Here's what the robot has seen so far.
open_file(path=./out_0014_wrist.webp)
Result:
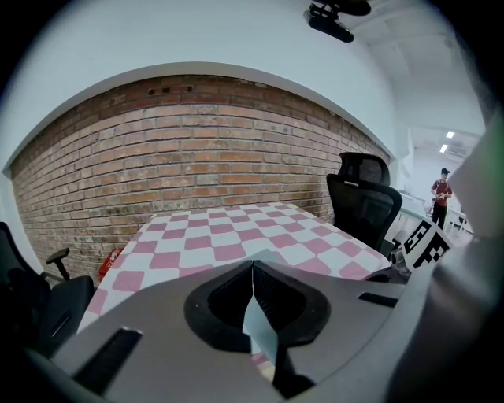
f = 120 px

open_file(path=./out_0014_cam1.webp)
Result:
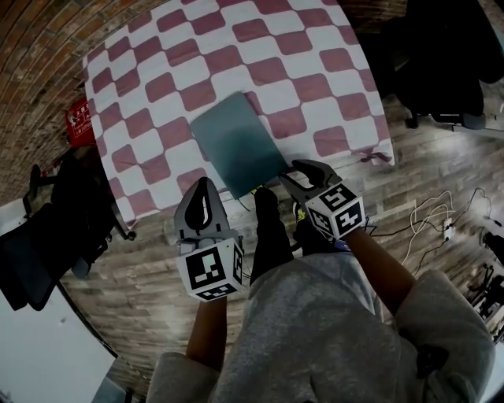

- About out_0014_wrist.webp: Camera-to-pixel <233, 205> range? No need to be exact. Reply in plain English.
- It's 66 cm away.
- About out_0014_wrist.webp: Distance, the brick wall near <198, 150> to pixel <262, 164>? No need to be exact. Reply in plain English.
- roughly 34 cm
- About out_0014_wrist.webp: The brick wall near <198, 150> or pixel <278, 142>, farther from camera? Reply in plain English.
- Pixel <278, 142> is deeper.
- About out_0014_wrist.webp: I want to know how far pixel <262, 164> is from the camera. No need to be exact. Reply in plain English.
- Its depth is about 64 cm.
